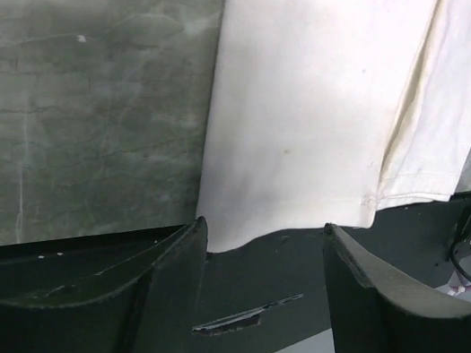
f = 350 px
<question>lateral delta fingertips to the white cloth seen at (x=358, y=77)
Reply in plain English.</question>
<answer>Taken left-right from the claw, the white cloth seen at (x=358, y=77) is located 1.9 in right.</answer>
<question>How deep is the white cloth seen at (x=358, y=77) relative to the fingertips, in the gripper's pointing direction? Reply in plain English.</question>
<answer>Along where the gripper points, the separation between its tips and the white cloth seen at (x=358, y=77) is 3.6 in.</answer>
